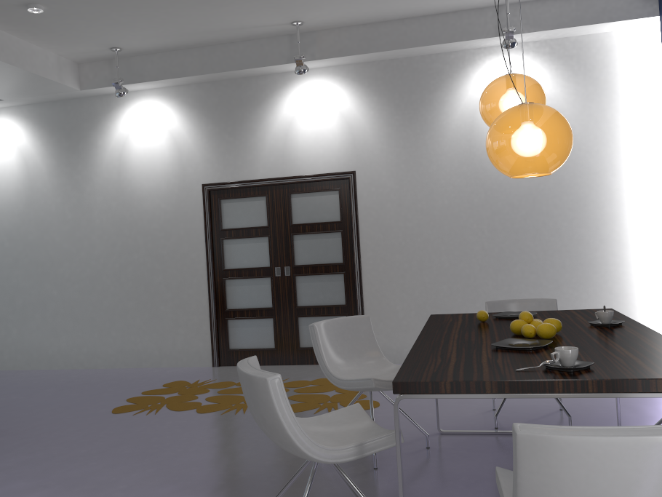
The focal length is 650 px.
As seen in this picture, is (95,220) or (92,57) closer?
(92,57)

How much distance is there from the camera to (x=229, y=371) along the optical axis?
22.7ft

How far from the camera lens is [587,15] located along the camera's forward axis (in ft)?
19.9

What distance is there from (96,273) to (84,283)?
0.20 meters

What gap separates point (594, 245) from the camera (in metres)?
6.36

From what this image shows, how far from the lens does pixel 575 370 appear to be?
2.30 meters

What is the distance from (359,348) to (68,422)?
8.38 feet

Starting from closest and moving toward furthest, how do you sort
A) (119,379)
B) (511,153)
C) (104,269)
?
1. (511,153)
2. (119,379)
3. (104,269)

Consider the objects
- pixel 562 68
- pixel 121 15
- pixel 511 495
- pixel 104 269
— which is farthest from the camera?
pixel 104 269

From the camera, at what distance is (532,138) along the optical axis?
2.61 m

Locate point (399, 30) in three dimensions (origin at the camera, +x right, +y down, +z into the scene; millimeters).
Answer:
(689, -2180, 6438)

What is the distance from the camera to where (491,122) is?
354cm

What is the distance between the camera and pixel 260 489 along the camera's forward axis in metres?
3.47

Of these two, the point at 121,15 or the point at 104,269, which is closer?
the point at 121,15

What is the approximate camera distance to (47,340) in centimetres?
771

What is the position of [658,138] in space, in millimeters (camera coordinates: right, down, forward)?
(3144, -1055, 6218)

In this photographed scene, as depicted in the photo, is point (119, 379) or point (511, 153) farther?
point (119, 379)

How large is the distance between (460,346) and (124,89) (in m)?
5.20

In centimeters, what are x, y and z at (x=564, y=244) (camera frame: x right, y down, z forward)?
(231, -4, 642)

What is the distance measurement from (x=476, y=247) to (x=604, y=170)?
56.5 inches

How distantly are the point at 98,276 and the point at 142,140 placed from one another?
1.69 meters

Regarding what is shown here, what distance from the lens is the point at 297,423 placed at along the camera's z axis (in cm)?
249

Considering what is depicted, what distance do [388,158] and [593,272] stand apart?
2331mm
